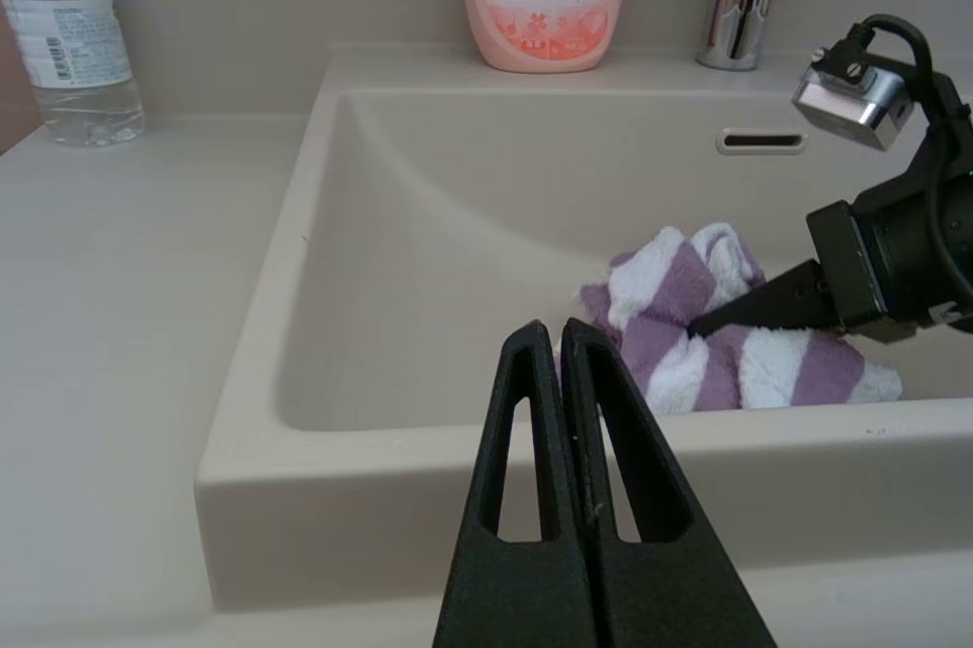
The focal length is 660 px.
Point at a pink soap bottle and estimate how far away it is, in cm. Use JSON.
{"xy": [542, 36], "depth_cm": 44.3}
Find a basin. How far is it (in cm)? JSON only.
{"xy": [483, 180], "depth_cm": 44.3}
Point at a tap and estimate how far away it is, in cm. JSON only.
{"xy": [740, 49], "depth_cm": 48.2}
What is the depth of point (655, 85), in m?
0.452
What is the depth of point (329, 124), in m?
0.339
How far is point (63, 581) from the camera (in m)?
0.199
